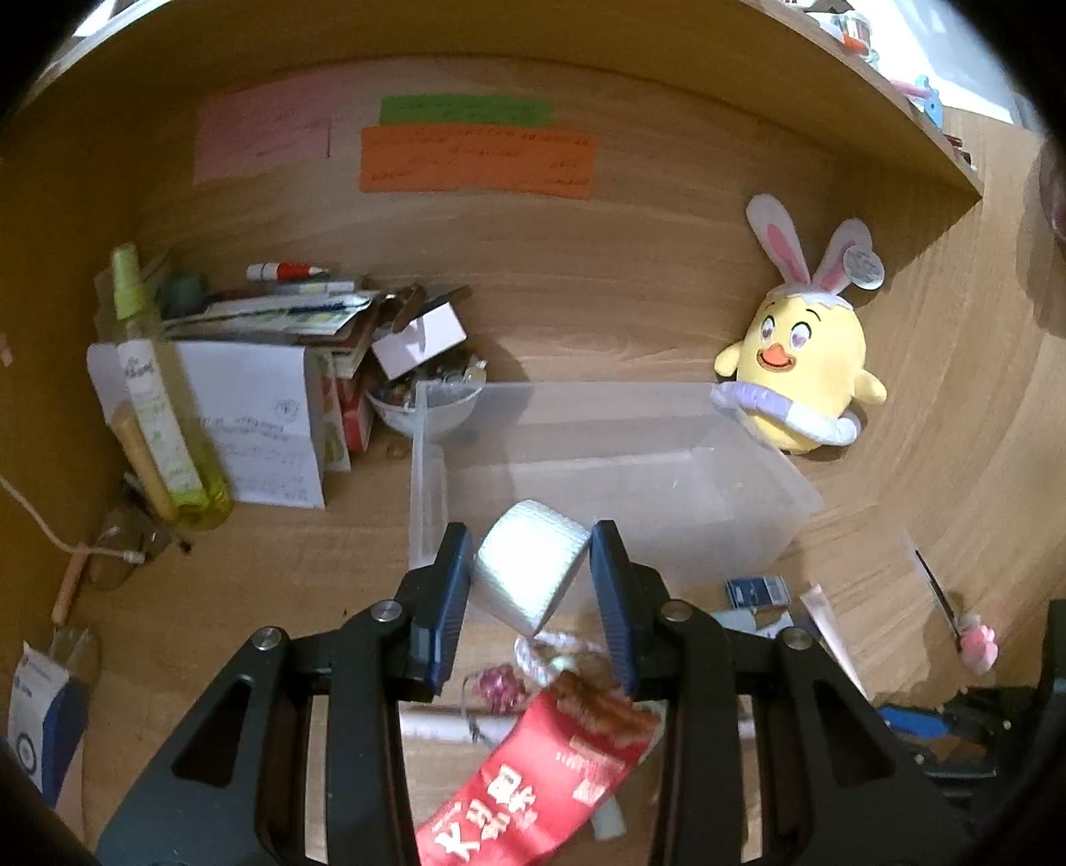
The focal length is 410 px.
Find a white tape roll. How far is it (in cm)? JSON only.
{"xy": [527, 560], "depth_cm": 10.6}
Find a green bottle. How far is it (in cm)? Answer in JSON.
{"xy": [205, 488], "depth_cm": 23.5}
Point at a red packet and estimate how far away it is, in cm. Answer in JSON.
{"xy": [579, 741], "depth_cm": 13.5}
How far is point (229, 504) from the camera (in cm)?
26.3
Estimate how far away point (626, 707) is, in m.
0.153
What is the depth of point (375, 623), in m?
0.073
